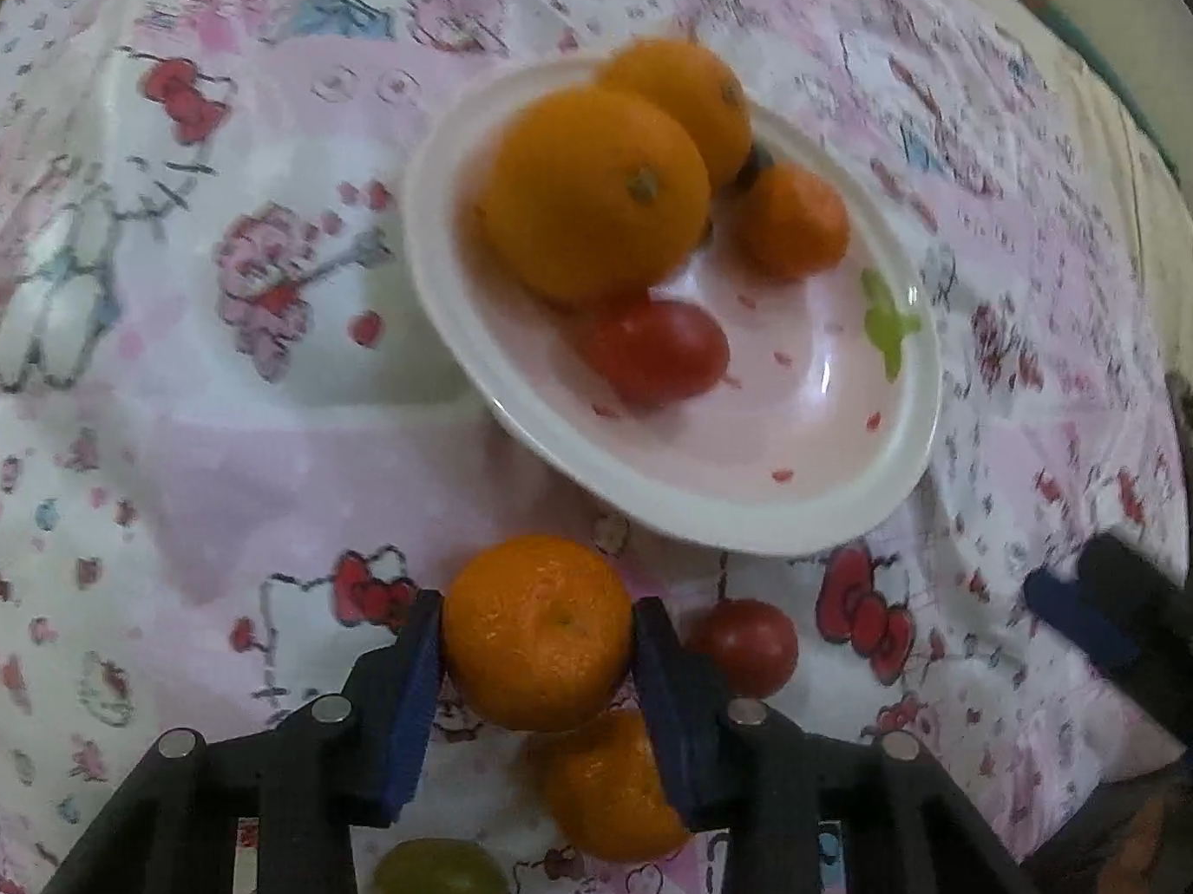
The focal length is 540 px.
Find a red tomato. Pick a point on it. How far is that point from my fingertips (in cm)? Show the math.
Where the fingertips would meet: pixel (535, 614), depth ≈ 13.1 cm
Red tomato: pixel (660, 350), depth ≈ 13.4 cm
Ahead = object depth - fingertip depth = 13.4 - 13.1 = 0.3 cm
Right of the fingertips ≈ 3.2 cm
Down from the fingertips ≈ -6.7 cm
Distance = sqrt(ahead^2 + right^2 + down^2) = sqrt(0.3^2 + 3.2^2 + (-6.7)^2) = 7.4 cm
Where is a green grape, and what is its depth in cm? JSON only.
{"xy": [442, 886], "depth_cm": 9.8}
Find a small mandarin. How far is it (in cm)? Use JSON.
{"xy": [538, 628], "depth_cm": 10.0}
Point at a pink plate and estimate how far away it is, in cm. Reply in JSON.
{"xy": [864, 473], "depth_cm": 14.6}
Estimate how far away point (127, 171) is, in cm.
10.5
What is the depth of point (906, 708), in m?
0.149
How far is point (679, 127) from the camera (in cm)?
11.9
